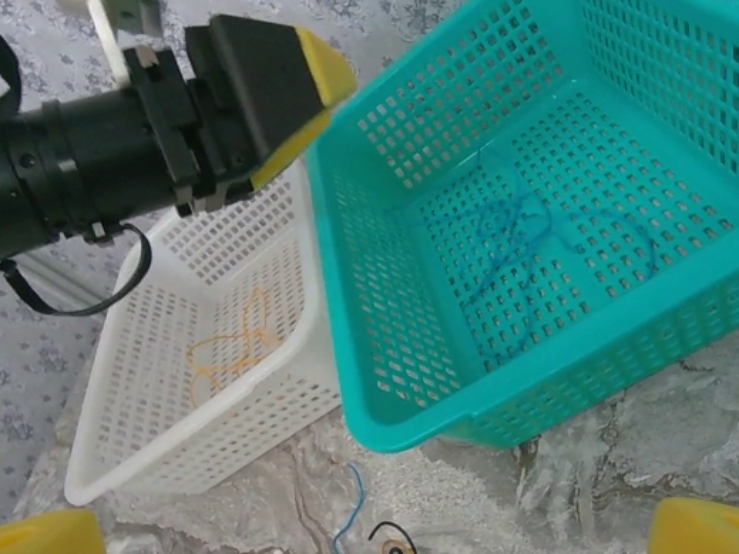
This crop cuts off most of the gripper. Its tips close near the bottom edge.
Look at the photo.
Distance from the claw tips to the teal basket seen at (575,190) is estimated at 36.8 centimeters.
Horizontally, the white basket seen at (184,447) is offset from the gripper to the left.
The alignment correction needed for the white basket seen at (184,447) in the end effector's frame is 12.8 centimeters left and 16.9 centimeters down.
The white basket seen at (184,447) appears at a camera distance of 37.9 centimeters.
